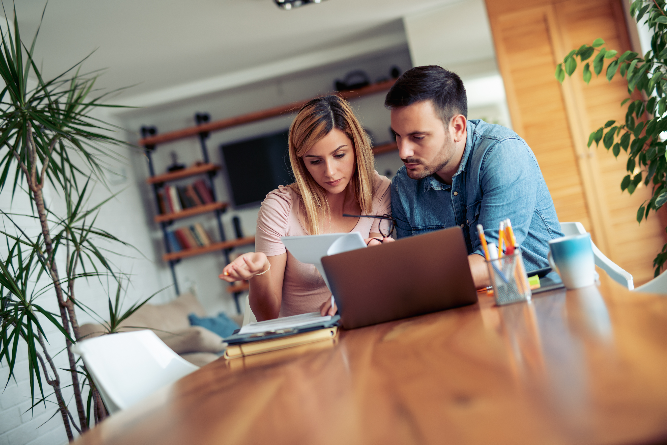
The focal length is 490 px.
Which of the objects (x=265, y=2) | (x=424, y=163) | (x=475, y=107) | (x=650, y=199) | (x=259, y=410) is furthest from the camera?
(x=475, y=107)

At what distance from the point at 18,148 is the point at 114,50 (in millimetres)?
1497

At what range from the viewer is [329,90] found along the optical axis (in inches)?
200

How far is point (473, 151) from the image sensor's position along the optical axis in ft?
4.70

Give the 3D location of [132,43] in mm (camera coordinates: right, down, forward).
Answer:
(-1442, -1281, 3537)

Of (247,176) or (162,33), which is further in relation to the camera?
(247,176)

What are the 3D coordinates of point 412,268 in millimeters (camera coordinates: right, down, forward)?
(147, 86, 923)

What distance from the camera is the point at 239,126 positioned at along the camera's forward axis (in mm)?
5145

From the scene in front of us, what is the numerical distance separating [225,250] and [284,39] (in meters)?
2.19

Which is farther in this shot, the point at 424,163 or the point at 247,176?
the point at 247,176

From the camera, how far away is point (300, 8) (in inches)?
140

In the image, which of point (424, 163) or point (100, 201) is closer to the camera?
point (424, 163)

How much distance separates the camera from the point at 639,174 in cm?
203

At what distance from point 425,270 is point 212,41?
344 centimetres

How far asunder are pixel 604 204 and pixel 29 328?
368 centimetres

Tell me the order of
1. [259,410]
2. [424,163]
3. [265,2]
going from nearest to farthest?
[259,410]
[424,163]
[265,2]

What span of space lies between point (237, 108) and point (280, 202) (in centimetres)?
374

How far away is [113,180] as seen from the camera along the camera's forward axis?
480cm

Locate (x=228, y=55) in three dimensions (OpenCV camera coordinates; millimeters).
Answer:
(-890, -1421, 4195)

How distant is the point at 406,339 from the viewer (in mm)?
781

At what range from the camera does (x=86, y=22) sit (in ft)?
10.1

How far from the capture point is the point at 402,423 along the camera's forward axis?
0.44 meters

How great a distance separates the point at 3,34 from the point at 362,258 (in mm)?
2731
